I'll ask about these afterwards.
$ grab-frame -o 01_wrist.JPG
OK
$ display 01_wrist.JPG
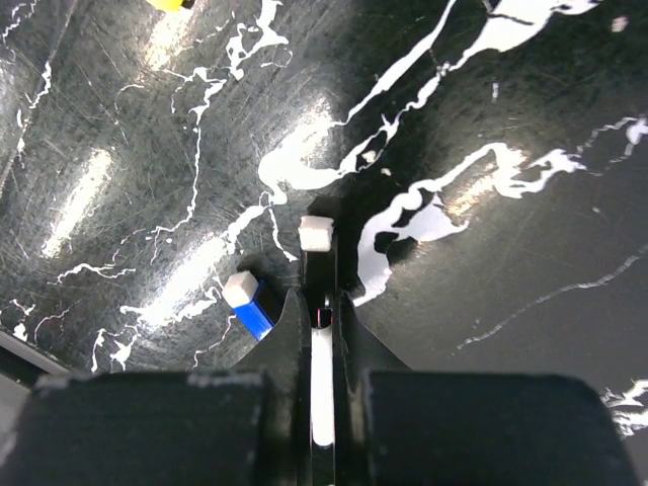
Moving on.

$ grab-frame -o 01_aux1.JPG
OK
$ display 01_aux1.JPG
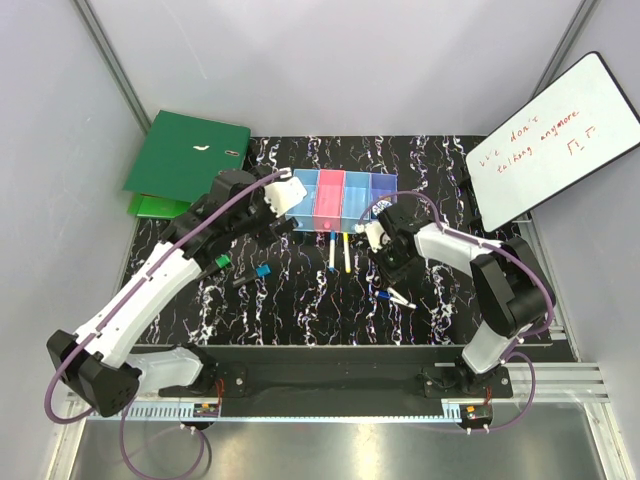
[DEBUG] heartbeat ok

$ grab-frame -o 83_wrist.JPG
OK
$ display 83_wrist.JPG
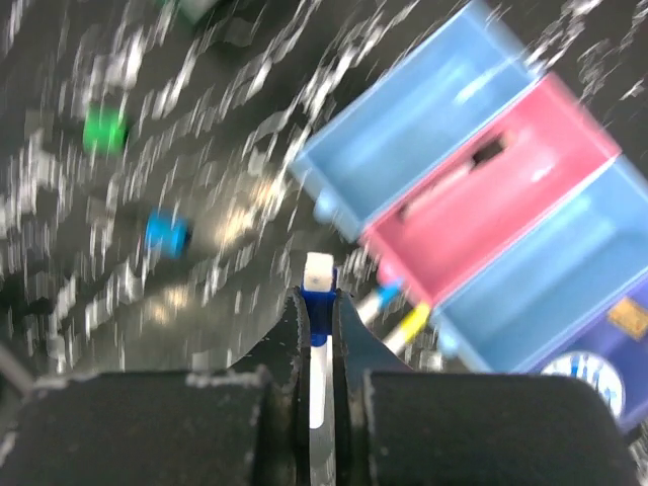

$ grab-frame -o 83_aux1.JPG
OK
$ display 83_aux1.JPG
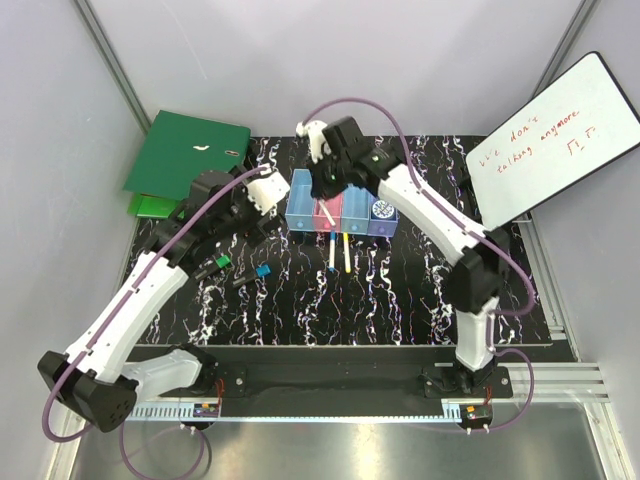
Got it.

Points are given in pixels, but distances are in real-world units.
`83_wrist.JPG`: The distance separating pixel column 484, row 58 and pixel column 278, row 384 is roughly 0.324m.
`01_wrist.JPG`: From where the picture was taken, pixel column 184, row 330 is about 0.182m away.
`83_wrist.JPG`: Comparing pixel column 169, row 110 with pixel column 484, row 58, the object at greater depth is pixel column 169, row 110.
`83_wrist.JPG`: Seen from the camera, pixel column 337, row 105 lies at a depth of 0.360m.
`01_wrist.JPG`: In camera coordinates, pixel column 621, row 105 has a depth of 0.103m.
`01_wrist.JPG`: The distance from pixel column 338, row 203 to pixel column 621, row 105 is 0.082m.
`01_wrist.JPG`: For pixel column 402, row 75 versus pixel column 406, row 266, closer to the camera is pixel column 402, row 75.
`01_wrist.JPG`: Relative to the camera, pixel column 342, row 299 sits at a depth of 0.134m.
